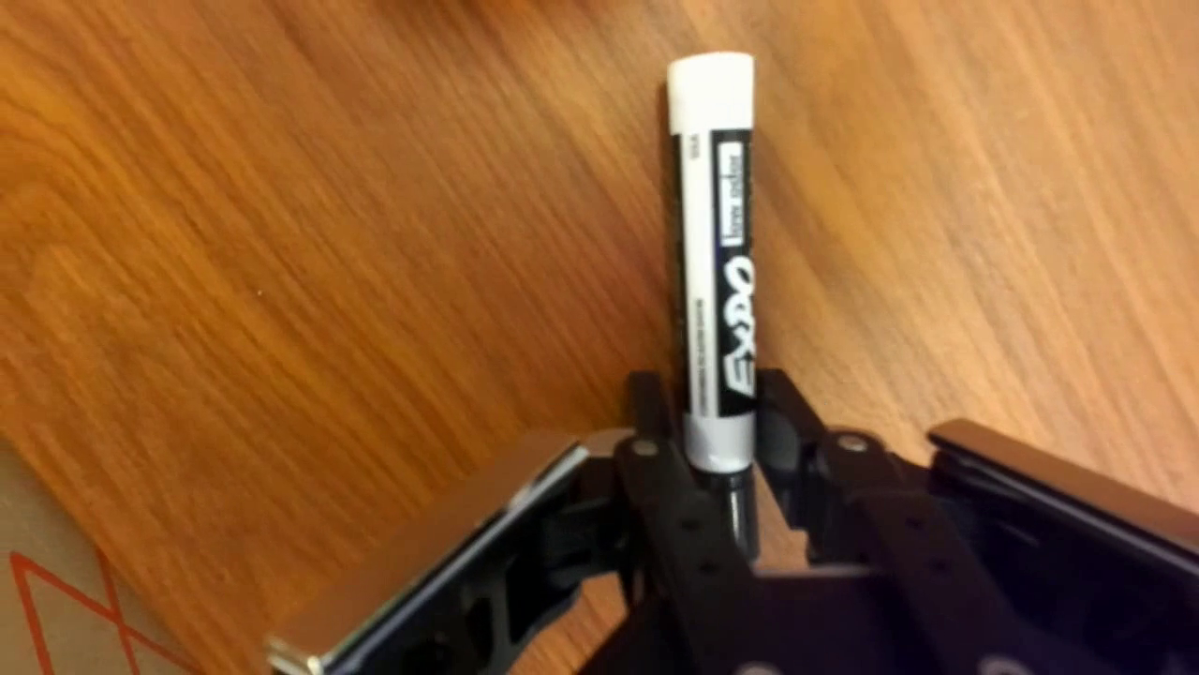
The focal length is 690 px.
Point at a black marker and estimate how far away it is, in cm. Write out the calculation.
Position in the image: (720, 273)
Endpoints: (682, 307), (753, 307)
Apparent span = 753 - 682 = 71 px
Physical span ≈ 1.6 cm
Depth = focal length * physical span / apparent span = 690 * 1.6 / 71 = 15.5 cm
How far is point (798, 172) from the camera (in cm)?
16.7
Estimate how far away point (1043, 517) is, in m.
0.109
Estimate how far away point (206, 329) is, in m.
0.170
